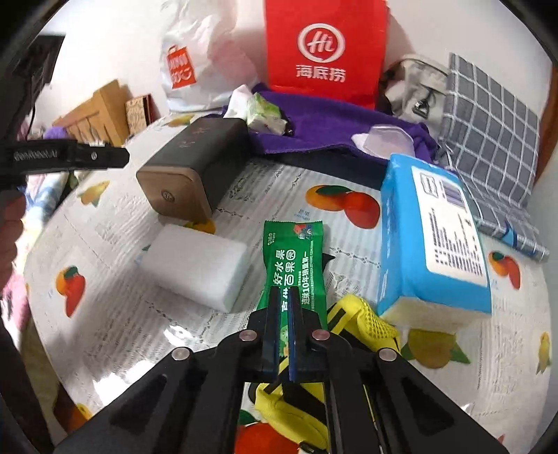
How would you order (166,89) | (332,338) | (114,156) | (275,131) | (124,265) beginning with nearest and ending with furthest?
(332,338), (114,156), (124,265), (275,131), (166,89)

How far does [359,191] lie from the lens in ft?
0.776

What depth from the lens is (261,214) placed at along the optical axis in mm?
216

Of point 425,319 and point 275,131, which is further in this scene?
point 275,131

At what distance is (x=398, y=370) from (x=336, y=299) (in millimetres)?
106

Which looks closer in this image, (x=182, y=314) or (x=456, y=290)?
(x=456, y=290)

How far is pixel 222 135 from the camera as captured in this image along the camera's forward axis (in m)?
0.200

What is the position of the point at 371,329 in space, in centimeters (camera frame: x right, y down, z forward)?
(5.8, 6.0, 12.5)

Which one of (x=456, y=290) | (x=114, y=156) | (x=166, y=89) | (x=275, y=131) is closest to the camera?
(x=456, y=290)

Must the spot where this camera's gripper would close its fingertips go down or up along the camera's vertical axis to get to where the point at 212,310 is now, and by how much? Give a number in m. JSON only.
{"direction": "down", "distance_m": 0.020}

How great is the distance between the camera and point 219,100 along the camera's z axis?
375 millimetres

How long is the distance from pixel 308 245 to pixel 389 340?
0.102 m

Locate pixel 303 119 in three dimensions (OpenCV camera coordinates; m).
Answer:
(0.036, -0.216, 0.349)

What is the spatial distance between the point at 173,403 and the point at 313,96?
18.10 inches

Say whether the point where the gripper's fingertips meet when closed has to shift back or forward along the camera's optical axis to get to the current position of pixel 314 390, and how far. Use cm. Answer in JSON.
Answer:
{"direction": "back", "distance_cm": 2.3}

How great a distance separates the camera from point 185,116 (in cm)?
39.4

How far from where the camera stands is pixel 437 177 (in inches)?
6.44

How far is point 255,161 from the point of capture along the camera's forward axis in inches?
10.60

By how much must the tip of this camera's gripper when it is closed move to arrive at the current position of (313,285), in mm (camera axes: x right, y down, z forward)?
(21, -1, 26)

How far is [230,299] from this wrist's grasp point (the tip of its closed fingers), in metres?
0.041

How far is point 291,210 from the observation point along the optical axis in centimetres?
21.8

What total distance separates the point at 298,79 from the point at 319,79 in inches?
1.75

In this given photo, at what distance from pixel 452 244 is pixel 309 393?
0.139 meters

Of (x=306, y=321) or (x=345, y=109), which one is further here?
(x=345, y=109)

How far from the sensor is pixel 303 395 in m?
0.103

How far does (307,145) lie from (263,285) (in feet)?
0.530

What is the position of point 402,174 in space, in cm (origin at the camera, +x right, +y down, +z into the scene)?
(10.7, -5.7, 16.6)
